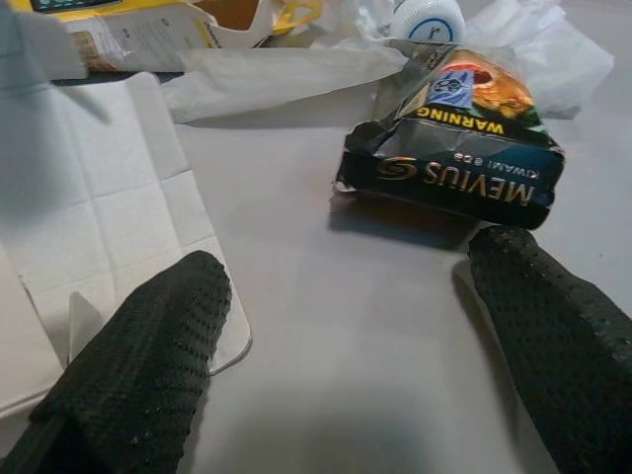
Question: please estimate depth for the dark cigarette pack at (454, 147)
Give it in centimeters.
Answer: 10.4 cm.

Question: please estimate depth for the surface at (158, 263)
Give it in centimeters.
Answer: 10.8 cm.

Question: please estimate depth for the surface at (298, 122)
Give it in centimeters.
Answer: 16.5 cm.

